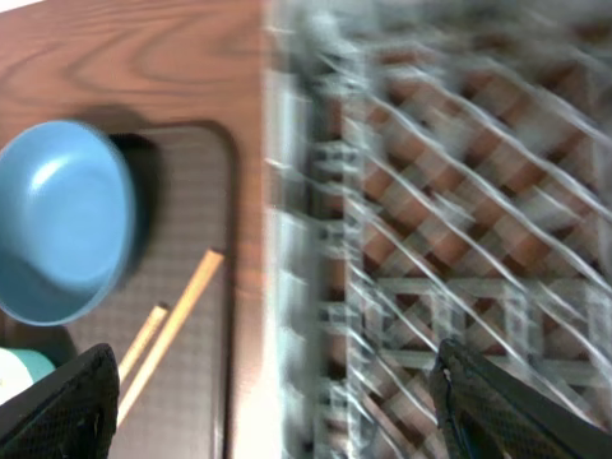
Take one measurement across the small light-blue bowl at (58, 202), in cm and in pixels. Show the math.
Physical span ≈ 20.3 cm
Edge pixels: (38, 324), (71, 121)
Apparent span = √((71 - 38)² + (324 - 121)²) = 206 px
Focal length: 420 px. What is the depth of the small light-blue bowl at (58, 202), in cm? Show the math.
Depth = focal length · physical span / apparent span = 420 · 20.3 / 206 = 41.4 cm
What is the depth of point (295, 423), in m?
0.281
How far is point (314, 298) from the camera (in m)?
0.325
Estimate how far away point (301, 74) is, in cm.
31.4
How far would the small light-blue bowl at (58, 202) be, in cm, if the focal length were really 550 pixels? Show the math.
Depth = focal length · physical span / apparent span = 550 · 20.3 / 206 = 54.2 cm
